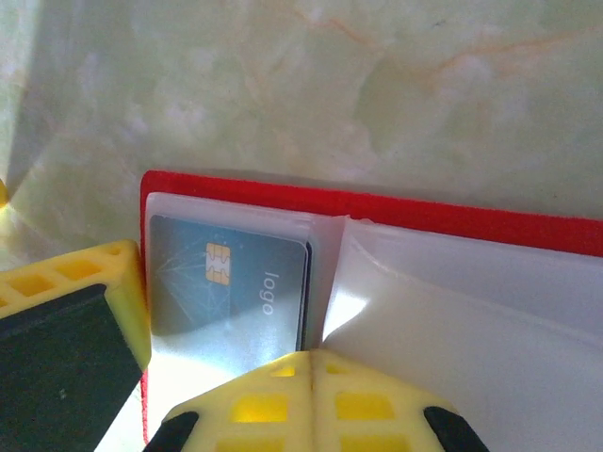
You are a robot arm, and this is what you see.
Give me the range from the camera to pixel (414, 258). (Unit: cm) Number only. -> 8.2
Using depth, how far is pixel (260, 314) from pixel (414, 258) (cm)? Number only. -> 4.3
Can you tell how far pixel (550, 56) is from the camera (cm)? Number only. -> 6.8
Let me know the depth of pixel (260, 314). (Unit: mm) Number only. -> 99
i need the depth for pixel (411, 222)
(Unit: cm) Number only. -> 8.3
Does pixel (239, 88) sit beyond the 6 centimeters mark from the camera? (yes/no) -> Yes.
